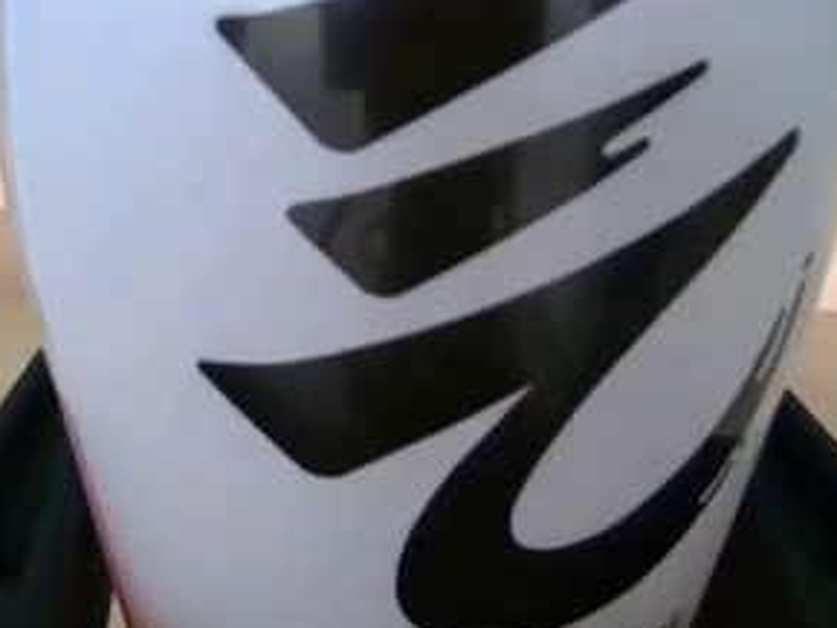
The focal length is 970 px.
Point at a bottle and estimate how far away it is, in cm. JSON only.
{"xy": [424, 319], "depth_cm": 6.1}
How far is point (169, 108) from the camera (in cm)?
5.8
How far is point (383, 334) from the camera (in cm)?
6.2
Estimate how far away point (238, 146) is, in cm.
5.7
